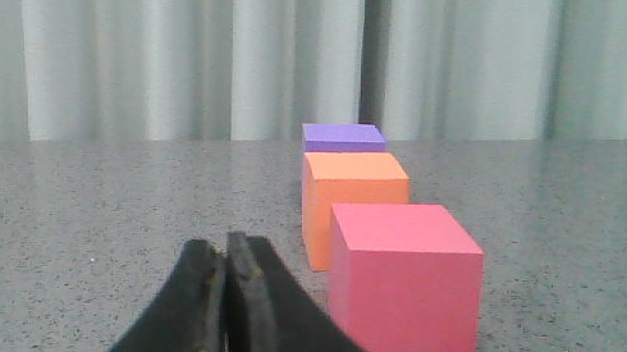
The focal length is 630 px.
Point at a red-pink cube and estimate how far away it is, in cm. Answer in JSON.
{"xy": [406, 264], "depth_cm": 28.6}
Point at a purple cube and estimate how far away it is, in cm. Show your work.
Pixel: (320, 138)
Endpoints: (303, 138), (384, 138)
Size in the image = 384 - 303 = 81 px
Real size: about 6.3 cm
Distance from the camera = focal length * real size / size in the image = 630 * 6.3 / 81 = 49.0 cm
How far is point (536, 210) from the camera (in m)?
0.504
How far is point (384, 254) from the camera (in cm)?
28.5
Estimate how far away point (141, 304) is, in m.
0.359
